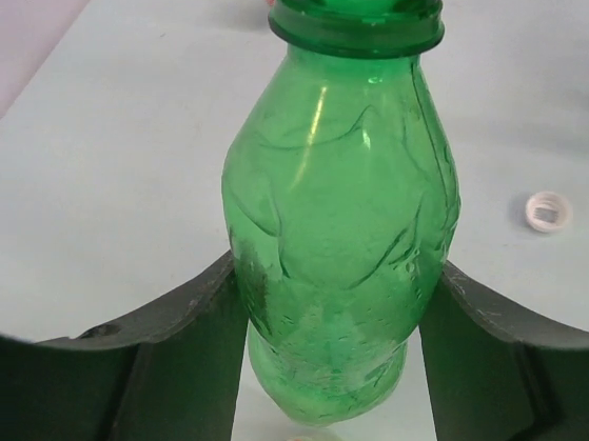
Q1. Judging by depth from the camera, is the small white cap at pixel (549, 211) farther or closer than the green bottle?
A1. Farther

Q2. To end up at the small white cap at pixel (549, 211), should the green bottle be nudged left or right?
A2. Right

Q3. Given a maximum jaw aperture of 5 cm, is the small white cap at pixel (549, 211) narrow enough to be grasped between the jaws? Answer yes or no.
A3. Yes

